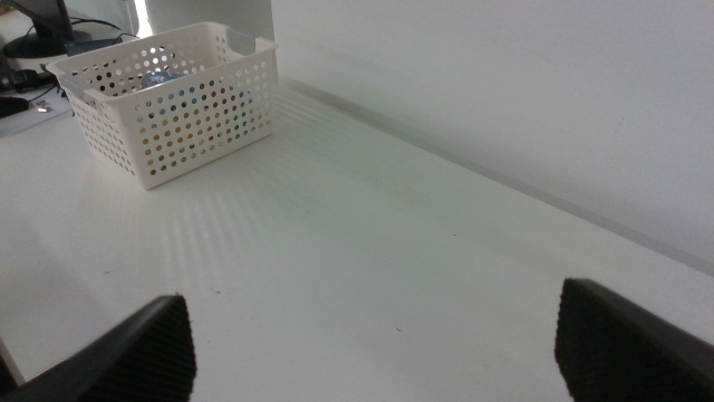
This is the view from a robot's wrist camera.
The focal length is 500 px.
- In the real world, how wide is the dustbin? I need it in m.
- ~0.294 m.
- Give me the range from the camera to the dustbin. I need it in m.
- ~0.711 m.
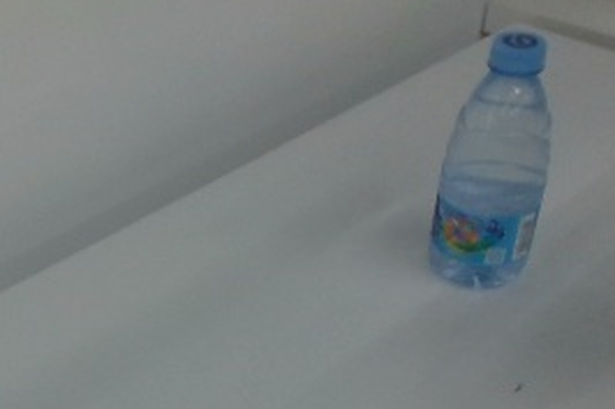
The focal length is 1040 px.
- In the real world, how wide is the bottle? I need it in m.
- ~0.062 m.
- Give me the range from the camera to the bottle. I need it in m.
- ~0.648 m.
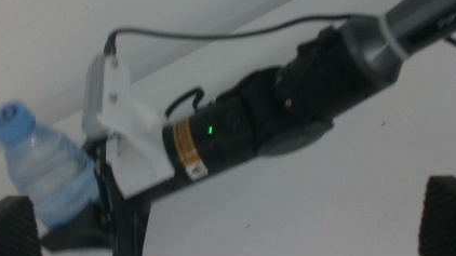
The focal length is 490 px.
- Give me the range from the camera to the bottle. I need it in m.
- ~0.373 m.
